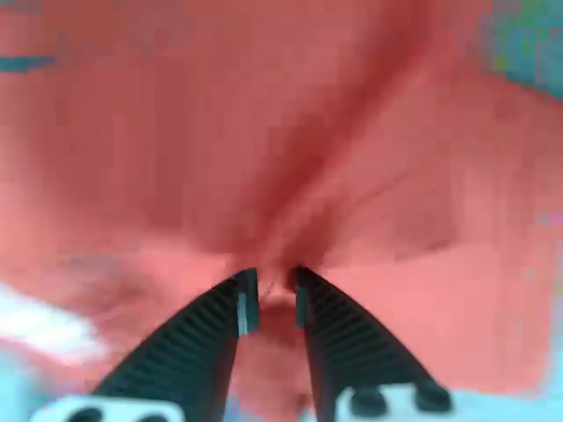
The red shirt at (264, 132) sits 12.1 centimeters from the camera.
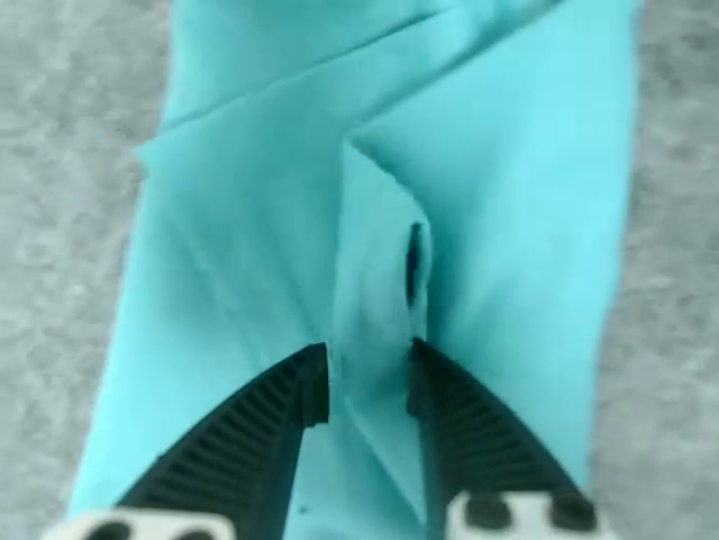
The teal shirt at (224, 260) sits 13.9 centimeters from the camera.
